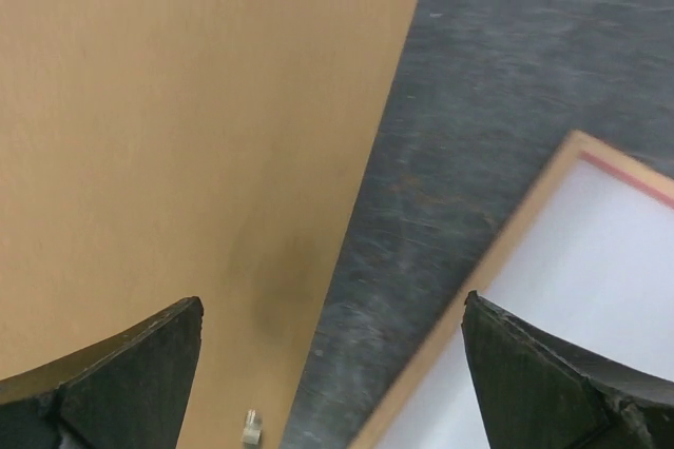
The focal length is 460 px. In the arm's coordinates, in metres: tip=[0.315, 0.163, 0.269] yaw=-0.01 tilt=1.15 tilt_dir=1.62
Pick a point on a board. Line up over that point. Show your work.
Board: at (622, 262)
Going straight down, the gripper lands at: (374, 349)
Error right in the image: about 0.208 m
Error up in the image: about 0.067 m
Image right, in the arm's axes = (cos(yaw), sin(yaw)) = (cos(-0.01), sin(-0.01)) = (1.000, -0.010)
Image up, in the arm's axes = (-sin(yaw), cos(yaw)) = (0.010, 1.000)
Move = error right * image right + error up * image up = 0.208 * (1.000, -0.010) + 0.067 * (0.010, 1.000) = (0.209, 0.065) m
Target = tip + move = (0.315, 0.163) + (0.209, 0.065) = (0.524, 0.228) m
Length of the move = sqrt(0.209^2 + 0.065^2) = 0.219 m
Lined up already (within 0.02 m)? 0.219 >= 0.02, so no
